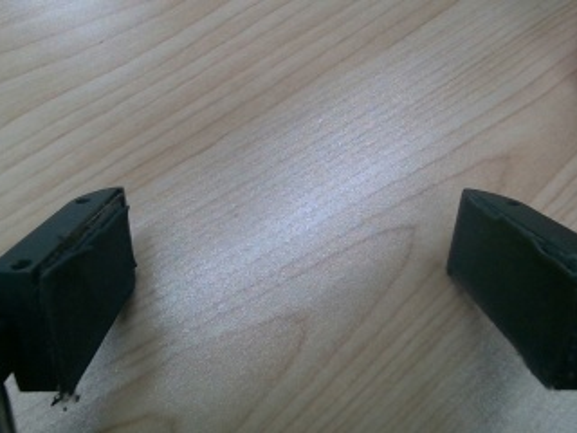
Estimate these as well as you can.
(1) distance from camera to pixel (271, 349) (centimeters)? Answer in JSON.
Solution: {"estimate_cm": 9.3}
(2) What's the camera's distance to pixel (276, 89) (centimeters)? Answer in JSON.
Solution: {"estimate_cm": 12.7}
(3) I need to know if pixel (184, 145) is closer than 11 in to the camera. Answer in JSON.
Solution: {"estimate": true}
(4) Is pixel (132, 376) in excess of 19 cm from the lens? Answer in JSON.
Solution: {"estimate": false}
